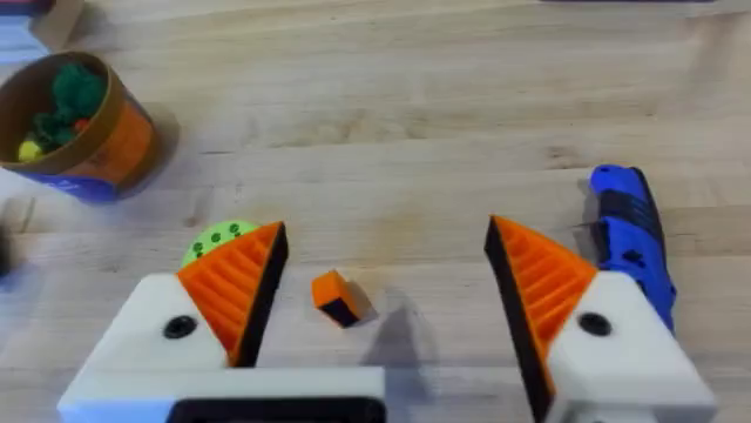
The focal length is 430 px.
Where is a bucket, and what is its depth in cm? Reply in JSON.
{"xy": [100, 165], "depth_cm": 42.3}
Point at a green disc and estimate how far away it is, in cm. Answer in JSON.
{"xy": [225, 230], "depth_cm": 41.6}
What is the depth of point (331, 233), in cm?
42.1
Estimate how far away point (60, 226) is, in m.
0.472
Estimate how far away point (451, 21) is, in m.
0.517
